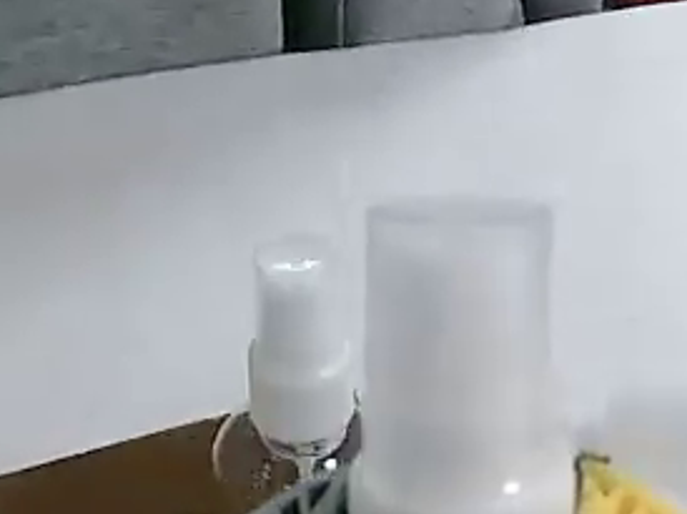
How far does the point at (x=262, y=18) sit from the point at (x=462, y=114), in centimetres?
8.3cm
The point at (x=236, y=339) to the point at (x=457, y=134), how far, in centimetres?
11.9cm
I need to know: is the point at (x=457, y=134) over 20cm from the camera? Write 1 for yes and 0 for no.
1
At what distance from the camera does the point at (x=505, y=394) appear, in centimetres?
10.6cm
